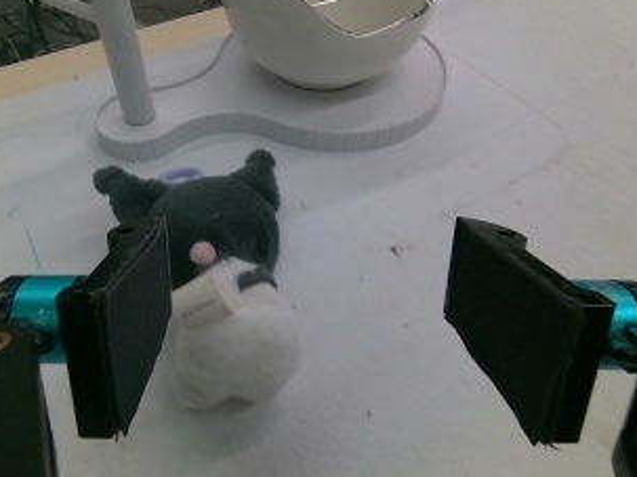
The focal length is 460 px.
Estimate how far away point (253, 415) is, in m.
0.193
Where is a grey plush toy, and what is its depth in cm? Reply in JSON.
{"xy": [219, 209], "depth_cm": 19.5}
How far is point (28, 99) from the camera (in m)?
0.328
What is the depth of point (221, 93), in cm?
31.1
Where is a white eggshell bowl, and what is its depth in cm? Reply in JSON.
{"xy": [324, 26], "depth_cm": 24.9}
